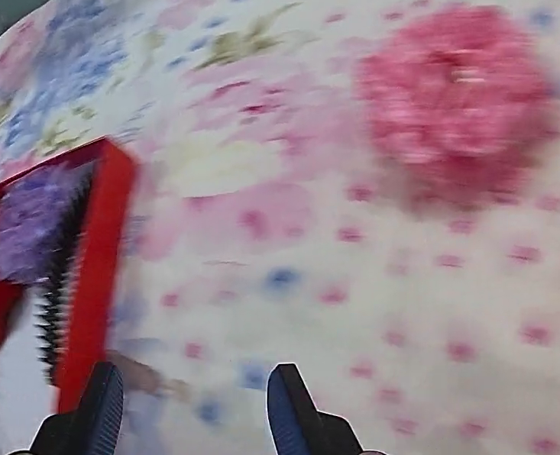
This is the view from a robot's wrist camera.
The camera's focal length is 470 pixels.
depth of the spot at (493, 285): 15.9 centimetres
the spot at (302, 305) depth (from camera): 19.6 centimetres
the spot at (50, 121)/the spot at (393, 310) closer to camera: the spot at (393, 310)
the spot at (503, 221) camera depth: 16.8 centimetres
